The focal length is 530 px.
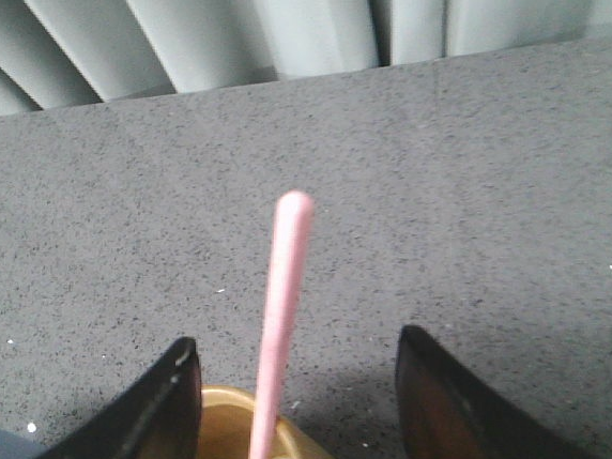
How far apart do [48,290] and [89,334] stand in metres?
0.058

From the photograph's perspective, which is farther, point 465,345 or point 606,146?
point 606,146

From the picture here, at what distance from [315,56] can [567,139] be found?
20.5cm

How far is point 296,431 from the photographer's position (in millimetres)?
188

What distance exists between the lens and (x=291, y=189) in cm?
39.6

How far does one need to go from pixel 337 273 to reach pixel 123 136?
0.803ft

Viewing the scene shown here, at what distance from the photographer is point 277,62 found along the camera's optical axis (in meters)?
0.472

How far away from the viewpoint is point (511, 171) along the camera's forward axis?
361 millimetres

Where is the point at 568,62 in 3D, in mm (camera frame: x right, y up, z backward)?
(194, 123, -396)

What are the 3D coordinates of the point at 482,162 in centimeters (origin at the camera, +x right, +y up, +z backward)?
(12.2, 4.7, -37.0)

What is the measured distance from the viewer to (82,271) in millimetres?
402

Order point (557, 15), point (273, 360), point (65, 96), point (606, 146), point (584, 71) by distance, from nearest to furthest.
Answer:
point (273, 360) < point (606, 146) < point (584, 71) < point (557, 15) < point (65, 96)

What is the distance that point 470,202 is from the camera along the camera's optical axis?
1.169 ft

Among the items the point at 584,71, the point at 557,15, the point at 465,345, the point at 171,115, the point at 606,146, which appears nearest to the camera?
the point at 465,345

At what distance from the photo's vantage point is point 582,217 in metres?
0.333

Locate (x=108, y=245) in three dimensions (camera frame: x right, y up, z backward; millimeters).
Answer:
(-154, -13, -409)

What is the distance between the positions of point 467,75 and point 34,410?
1.290ft

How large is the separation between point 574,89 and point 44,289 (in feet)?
1.370

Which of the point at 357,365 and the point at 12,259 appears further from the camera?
the point at 12,259

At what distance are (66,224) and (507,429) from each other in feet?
1.385

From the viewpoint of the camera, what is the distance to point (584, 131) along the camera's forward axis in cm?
36.4

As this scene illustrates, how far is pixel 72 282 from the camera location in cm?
39.9

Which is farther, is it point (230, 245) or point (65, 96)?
point (65, 96)
